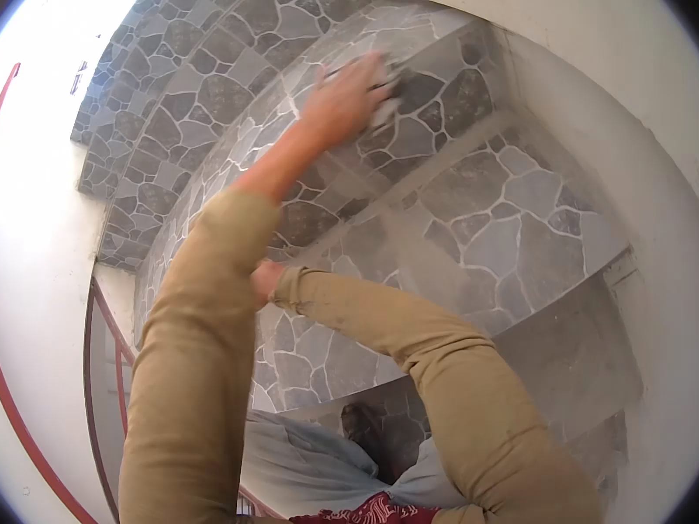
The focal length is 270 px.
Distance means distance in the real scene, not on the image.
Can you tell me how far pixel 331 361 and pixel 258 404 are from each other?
27.8cm

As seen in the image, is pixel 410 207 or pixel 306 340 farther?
pixel 306 340

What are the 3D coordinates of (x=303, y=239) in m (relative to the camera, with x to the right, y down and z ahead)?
(-0.103, -0.050, 0.599)

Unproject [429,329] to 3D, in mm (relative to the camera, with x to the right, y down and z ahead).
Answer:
(81, 67, 259)

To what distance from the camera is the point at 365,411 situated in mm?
651

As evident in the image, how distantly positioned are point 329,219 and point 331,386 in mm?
345

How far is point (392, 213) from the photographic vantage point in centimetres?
52.3

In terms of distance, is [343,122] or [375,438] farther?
[375,438]

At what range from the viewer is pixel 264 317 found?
2.212 ft

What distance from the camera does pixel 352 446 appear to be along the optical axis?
497 millimetres

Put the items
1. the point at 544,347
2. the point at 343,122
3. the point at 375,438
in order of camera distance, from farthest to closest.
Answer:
the point at 375,438, the point at 544,347, the point at 343,122

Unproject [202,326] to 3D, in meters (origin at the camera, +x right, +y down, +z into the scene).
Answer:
(-0.132, 0.057, 0.211)

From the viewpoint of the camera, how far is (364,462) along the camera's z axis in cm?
48.3

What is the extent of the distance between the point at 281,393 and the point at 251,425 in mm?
214

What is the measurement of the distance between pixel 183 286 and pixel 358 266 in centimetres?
37.1

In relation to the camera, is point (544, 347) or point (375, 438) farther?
point (375, 438)

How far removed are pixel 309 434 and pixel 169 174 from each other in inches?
31.28

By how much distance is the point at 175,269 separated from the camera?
21.9 centimetres

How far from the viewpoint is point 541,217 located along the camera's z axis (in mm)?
349

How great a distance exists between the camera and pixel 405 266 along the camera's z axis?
0.484 m

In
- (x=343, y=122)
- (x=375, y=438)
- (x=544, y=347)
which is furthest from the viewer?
(x=375, y=438)

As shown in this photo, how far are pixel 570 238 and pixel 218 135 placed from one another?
819 millimetres

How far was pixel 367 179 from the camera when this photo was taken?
493 millimetres
